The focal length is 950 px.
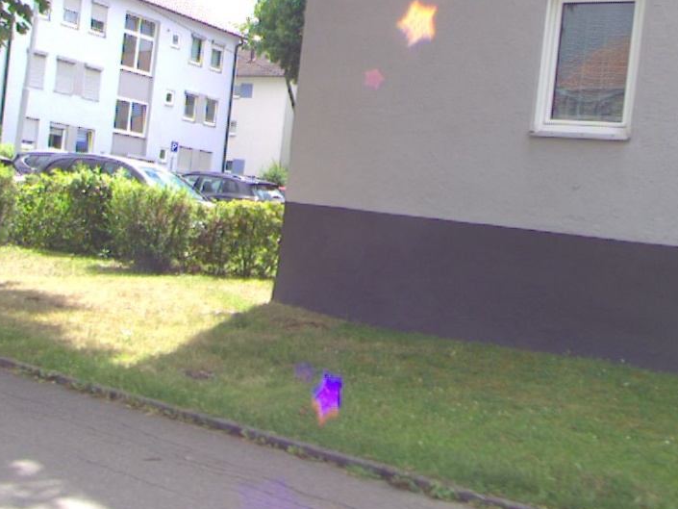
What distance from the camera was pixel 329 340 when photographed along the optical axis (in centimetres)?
897

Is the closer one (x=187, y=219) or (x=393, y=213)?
(x=393, y=213)

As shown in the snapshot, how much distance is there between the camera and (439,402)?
266 inches

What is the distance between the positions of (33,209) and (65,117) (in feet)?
82.1

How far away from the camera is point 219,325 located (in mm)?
9123

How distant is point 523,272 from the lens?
30.6 ft

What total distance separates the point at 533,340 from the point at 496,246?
955mm

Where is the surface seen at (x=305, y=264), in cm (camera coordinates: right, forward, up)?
(-38, 1068, -10)

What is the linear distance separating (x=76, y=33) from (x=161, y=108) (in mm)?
5817

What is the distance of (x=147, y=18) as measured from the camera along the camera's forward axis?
1673 inches

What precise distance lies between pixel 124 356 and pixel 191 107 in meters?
43.1

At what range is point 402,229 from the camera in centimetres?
1005

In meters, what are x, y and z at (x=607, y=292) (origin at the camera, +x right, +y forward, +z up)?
(2.49, 8.83, -0.34)

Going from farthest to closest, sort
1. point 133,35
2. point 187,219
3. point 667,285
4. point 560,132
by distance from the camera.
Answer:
point 133,35, point 187,219, point 560,132, point 667,285

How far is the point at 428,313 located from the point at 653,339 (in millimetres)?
2269

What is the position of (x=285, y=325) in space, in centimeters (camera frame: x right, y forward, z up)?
(-53, 938, -67)

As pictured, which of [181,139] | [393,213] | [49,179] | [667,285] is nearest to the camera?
[667,285]

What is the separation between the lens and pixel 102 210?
47.9ft

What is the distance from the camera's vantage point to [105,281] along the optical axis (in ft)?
37.0

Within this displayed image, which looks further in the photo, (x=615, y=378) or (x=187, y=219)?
(x=187, y=219)

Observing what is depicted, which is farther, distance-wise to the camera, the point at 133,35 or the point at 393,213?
the point at 133,35

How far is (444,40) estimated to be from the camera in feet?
32.3

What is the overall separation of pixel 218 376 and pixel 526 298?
327 cm
